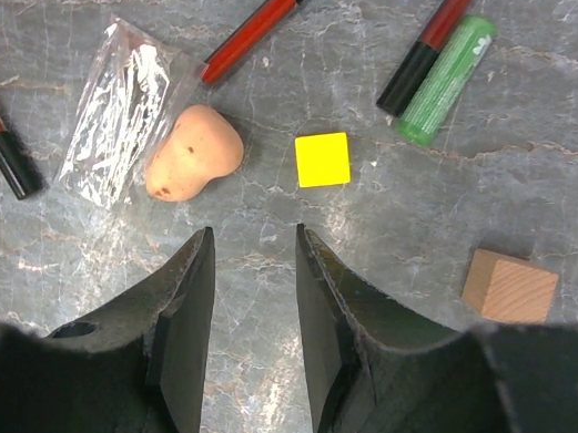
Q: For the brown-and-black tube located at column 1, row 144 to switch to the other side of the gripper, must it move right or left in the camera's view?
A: right
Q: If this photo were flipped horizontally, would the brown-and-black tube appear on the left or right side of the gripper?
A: right
